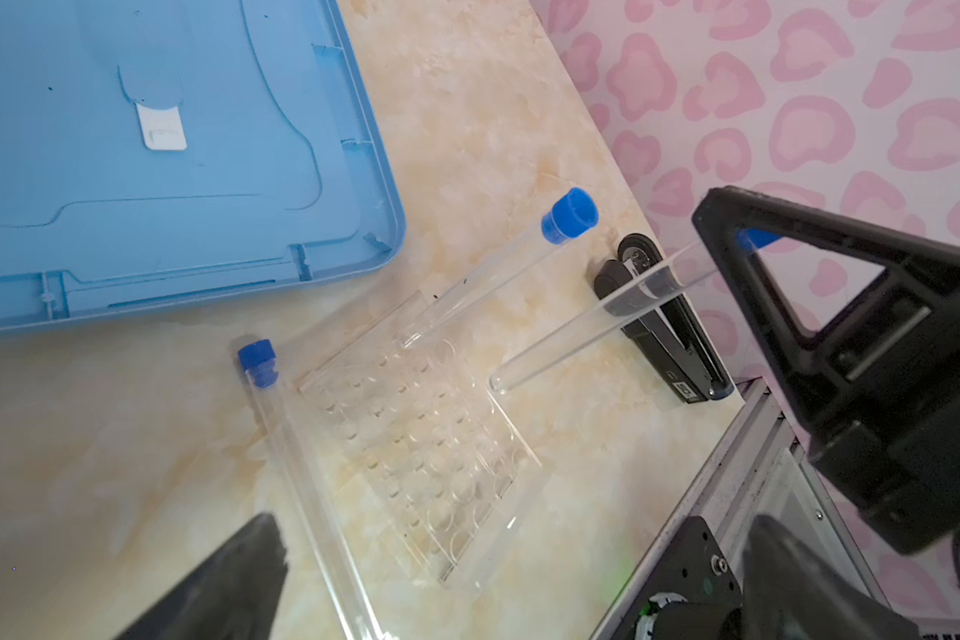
Q: The gripper needs to line up with the blue lid at 570,218; what side-to-side move does that take? Tell me briefly.
A: I'd say 2.6 cm right.
Q: In the end effector frame, what up/down move lines me up with the blue lid at 570,218? Tell me briefly.
A: Move 2.1 cm up.
Q: How far forward is the blue lid at 570,218, measured from the fingertips along where the gripper points? Tell me briefly.
A: The blue lid at 570,218: 11.1 cm.
